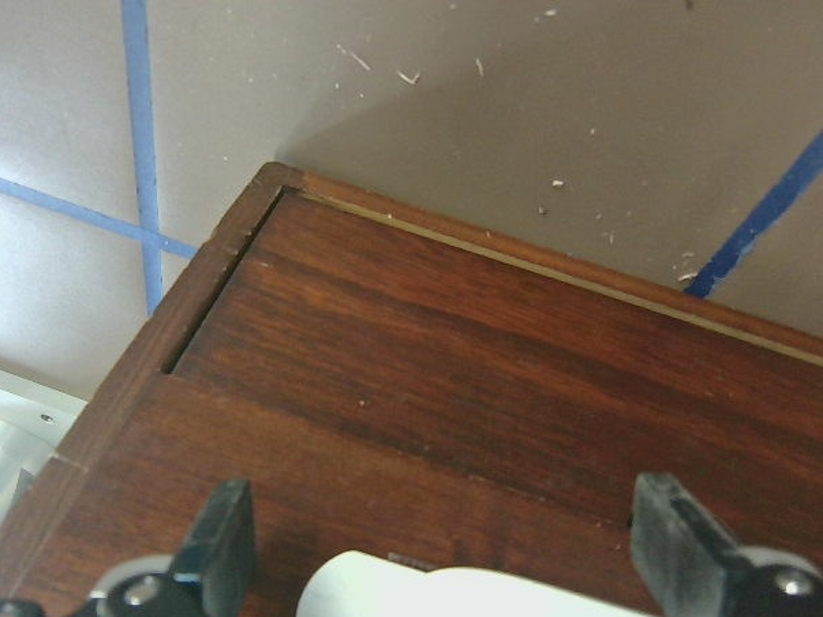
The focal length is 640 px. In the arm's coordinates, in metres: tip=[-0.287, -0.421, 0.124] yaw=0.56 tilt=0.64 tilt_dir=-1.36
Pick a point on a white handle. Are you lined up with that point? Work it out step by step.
White handle: pixel (482, 614)
Spot straight below the gripper: (512, 192)
Offset right in the image ≈ 0.015 m, ignoring height (the point only appears left of the landing spot because of the viewpoint)
Offset up in the image ≈ -0.032 m
Image right, in the arm's axes = (cos(yaw), sin(yaw)) = (cos(0.56), sin(0.56)) = (0.847, 0.531)
Image up, in the arm's axes = (-sin(yaw), cos(yaw)) = (-0.531, 0.847)
Move = offset right · image right + offset up · image up = 0.015 · (0.847, 0.531) + (-0.032) · (-0.531, 0.847) = (0.030, -0.019) m
Goal = tip + move = (-0.287, -0.421) + (0.030, -0.019) = (-0.257, -0.440) m
Length of the move = √(0.030² + (-0.019)²) = 0.036 m
Lined up (within 0.02 m)? 0.036 ≥ 0.02, so no
